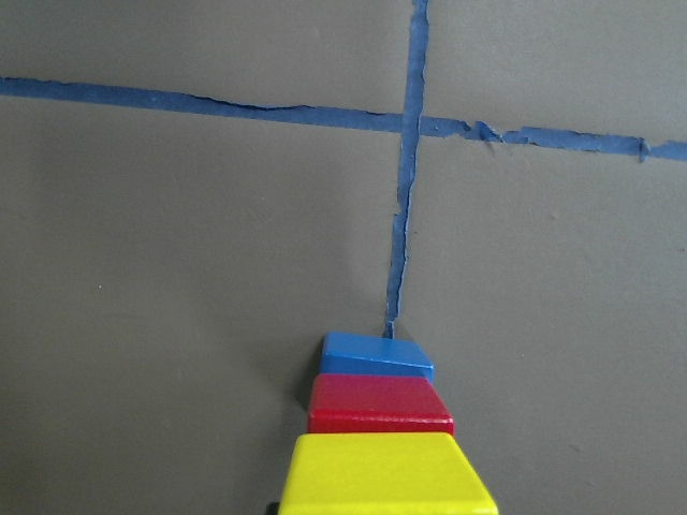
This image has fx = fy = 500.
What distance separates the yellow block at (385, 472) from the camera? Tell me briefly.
Approximately 13.9 centimetres.
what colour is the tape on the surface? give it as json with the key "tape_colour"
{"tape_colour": "blue"}
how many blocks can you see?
three blocks
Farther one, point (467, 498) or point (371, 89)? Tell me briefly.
Looks like point (371, 89).
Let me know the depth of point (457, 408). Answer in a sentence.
The camera is 26.8 centimetres from point (457, 408).
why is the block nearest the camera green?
it's not green, the nearest block is yellow.
